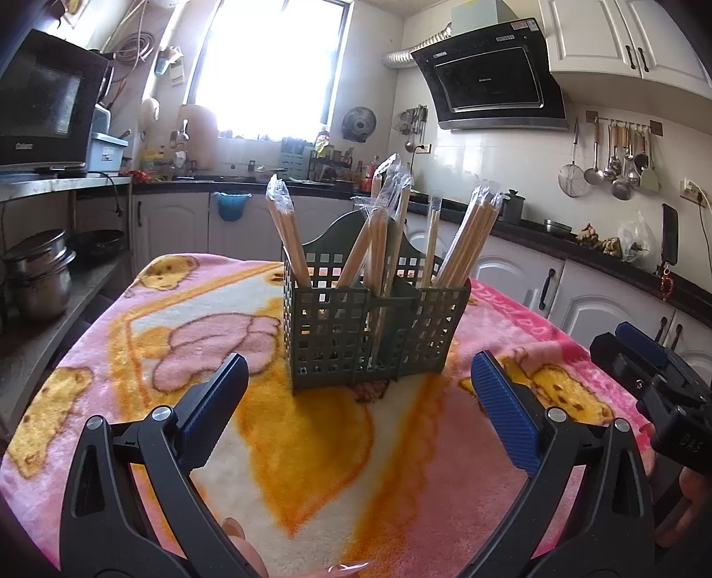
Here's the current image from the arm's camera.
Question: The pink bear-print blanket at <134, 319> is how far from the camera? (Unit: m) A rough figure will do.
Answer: 0.28 m.

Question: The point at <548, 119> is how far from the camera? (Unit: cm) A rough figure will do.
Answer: 90 cm.

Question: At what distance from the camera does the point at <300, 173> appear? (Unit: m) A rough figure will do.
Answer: 1.87 m.

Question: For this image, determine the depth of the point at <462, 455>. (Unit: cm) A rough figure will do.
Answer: 18 cm.

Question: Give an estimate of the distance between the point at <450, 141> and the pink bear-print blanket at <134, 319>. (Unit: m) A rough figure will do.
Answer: 1.89 m.

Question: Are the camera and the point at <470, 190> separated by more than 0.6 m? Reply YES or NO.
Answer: YES.

